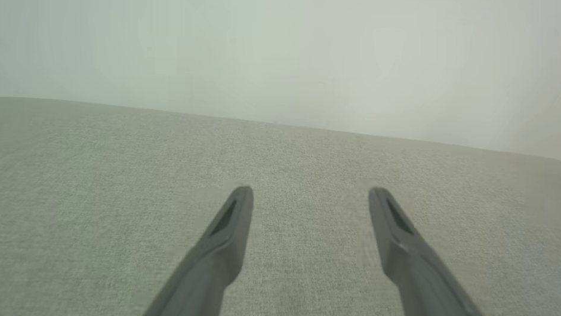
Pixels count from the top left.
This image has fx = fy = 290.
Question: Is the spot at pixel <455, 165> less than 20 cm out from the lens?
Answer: no

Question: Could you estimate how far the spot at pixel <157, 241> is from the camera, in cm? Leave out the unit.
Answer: 19.2

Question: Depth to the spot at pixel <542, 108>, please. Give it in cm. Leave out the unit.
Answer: 63.1

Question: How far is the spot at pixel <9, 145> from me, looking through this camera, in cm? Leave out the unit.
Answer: 26.7

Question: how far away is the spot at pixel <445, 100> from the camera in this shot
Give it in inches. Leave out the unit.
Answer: 23.8

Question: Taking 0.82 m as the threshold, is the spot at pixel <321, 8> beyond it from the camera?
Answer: no

